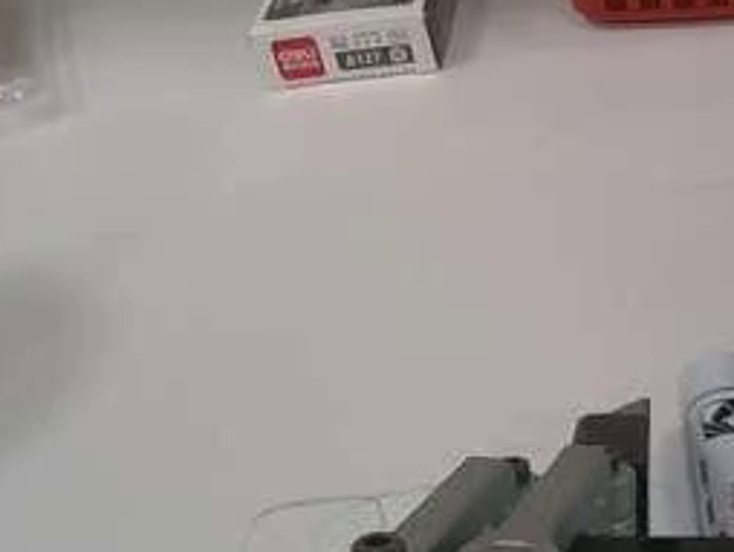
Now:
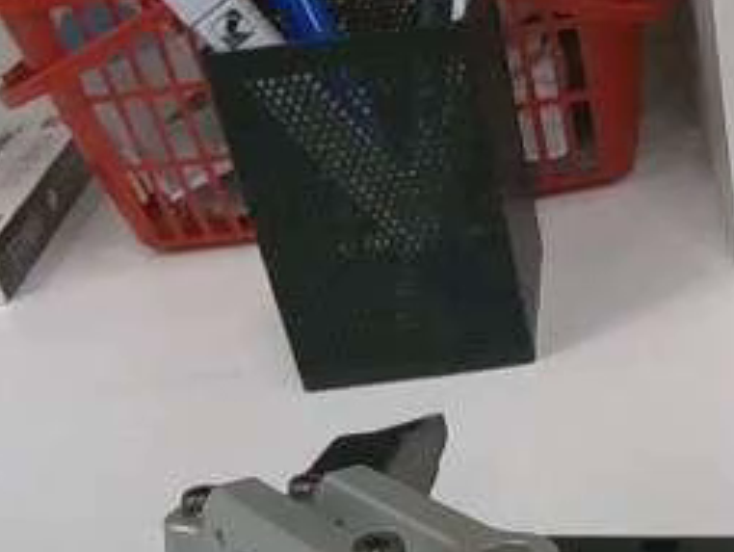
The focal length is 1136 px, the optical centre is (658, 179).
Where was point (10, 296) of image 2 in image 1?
[440, 64]
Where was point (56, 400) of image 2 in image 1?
[549, 197]
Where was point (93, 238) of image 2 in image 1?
[507, 2]
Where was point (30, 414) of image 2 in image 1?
[526, 212]
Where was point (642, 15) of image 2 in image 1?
out of view
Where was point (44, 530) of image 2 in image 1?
[608, 363]
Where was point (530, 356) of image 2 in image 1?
out of view
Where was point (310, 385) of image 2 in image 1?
out of view
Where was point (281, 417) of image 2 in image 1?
out of view
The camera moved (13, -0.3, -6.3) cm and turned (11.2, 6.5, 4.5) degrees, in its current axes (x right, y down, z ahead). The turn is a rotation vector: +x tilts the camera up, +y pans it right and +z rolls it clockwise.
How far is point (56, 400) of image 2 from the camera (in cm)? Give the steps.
In image 1: (549, 197)
Lens distortion: small
With the camera's turn undone = (549, 197) rotated by (-11.2, -6.5, -4.5) degrees = (423, 439)
Disparity in x = 423 - 56 = 367 px
Pixels from centre = 423 - 658 = -235 px
Depth = (focal length * move right - pixels from centre * move ahead) / disparity = (1136 * 13 - (-235) * (-6.3)) / 367 = (14768 - 1480.5) / 367 = 13287.5 / 367 = 36.2 cm
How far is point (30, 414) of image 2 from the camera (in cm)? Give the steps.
In image 1: (526, 212)
Lens distortion: small
With the camera's turn undone = (526, 212) rotated by (-11.2, -6.5, -4.5) degrees = (400, 458)
Disparity in x = 400 - 30 = 370 px
Pixels from centre = 400 - 658 = -258 px
Depth = (focal length * move right - pixels from centre * move ahead) / disparity = (1136 * 13 - (-258) * (-6.3)) / 370 = (14768 - 1625.4) / 370 = 13142.6 / 370 = 35.5 cm
